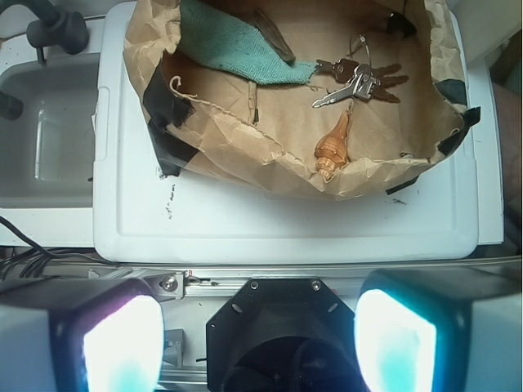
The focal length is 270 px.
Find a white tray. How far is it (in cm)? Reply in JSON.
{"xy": [188, 218], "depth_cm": 28.5}
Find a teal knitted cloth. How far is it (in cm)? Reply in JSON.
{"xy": [218, 41], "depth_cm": 27.2}
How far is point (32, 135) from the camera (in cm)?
30.3
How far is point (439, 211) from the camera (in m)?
0.282
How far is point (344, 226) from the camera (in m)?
0.282
